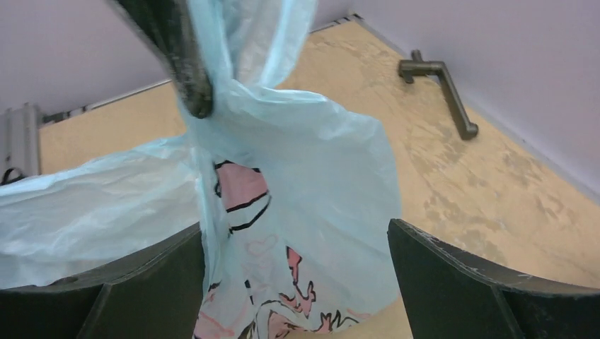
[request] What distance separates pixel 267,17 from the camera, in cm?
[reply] 9.9 cm
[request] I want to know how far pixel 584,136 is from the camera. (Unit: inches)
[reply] 17.3 in
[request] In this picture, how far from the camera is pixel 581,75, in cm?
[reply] 41.3 cm
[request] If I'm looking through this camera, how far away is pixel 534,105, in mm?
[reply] 486 mm
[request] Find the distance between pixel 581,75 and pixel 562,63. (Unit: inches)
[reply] 1.2 in
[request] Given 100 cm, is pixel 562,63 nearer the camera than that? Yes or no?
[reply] yes
